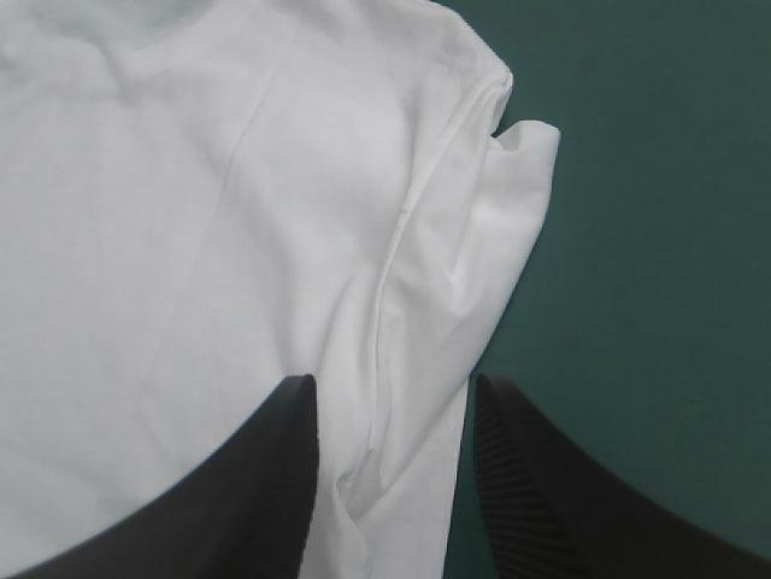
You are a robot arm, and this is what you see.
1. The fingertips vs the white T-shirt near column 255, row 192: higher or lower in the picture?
lower
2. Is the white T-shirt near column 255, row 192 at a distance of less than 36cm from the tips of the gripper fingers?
yep
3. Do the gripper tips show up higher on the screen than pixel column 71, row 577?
yep
